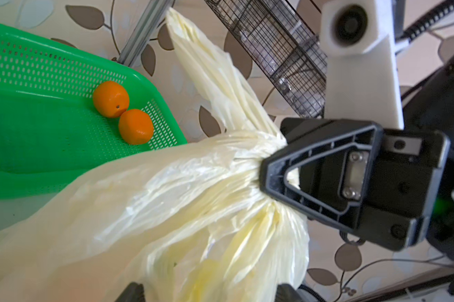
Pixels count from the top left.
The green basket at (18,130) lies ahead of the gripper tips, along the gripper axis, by 29.6cm.
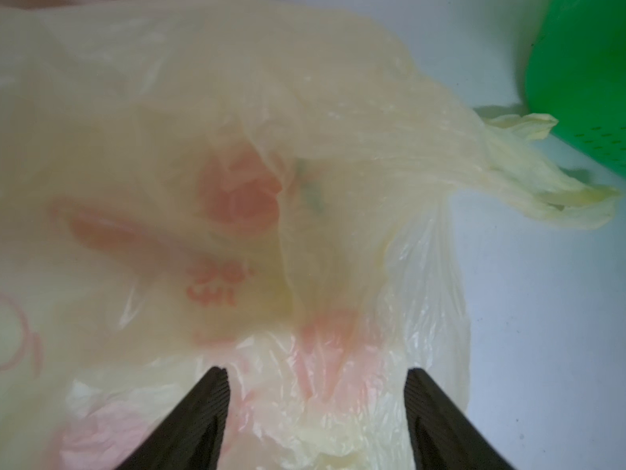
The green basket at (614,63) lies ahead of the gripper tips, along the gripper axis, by 7.7cm.
